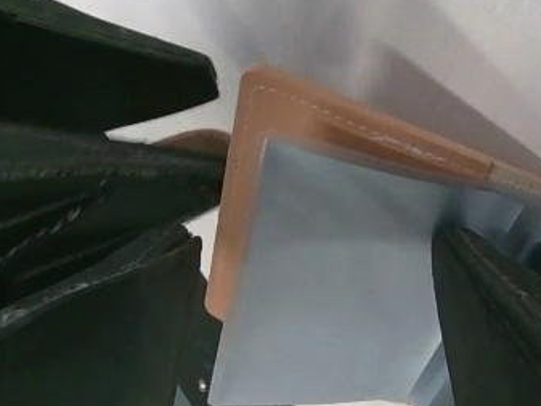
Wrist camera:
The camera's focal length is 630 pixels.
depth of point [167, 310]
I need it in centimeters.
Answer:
The camera is 12.5 centimeters from point [167, 310].
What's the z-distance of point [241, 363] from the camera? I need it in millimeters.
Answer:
157 millimeters from the camera.
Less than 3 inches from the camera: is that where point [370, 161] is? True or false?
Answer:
false
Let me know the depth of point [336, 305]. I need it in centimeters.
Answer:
I'd say 15.1 centimeters.
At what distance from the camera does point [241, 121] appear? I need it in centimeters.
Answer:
Point [241, 121] sits about 13.5 centimeters away.
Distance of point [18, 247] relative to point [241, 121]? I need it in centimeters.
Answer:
Looks like 7.2 centimeters.
